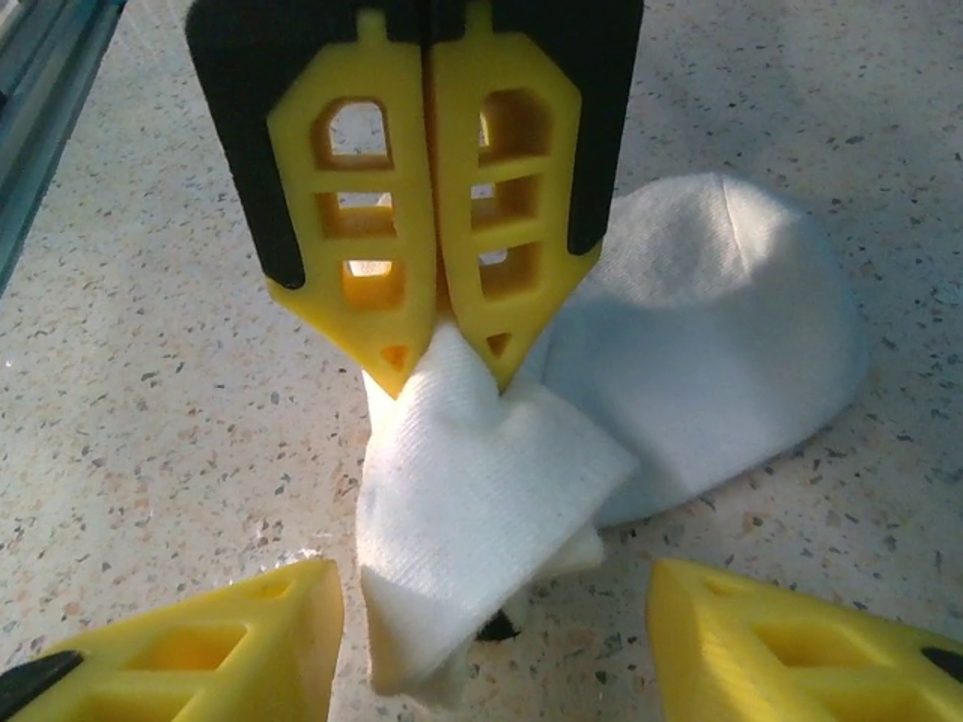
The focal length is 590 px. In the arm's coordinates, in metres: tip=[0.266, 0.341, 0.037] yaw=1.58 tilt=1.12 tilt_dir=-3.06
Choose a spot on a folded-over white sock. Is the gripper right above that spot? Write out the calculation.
Folded-over white sock: pixel (486, 485)
Going straight down, the gripper lands at: (492, 585)
Offset right in the image ≈ 0.002 m
Offset up in the image ≈ 0.010 m
Image right, in the arm's axes = (cos(yaw), sin(yaw)) = (cos(1.58), sin(1.58)) = (-0.009, 1.000)
Image up, in the arm's axes = (-sin(yaw), cos(yaw)) = (-1.000, -0.009)
Move = offset right × image right + offset up × image up = 0.002 × (-0.009, 1.000) + 0.010 × (-1.000, -0.009) = (-0.010, 0.002) m
Target = tip + move = (0.266, 0.341) + (-0.010, 0.002) = (0.256, 0.343) m
Length of the move = √((-0.010)² + 0.002²) = 0.010 m
Lined up (within 0.02 m)? 0.010 < 0.02, so yes
